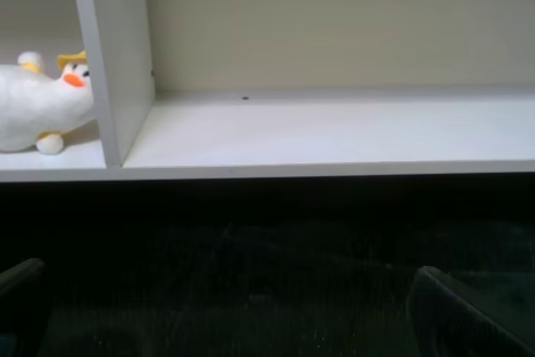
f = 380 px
remaining TCP advance to the duck plush at (29, 107)? -> 216 millimetres.
Does aligning the hand with the duck plush at (29, 107) involve moving right? Return a boolean. -> False
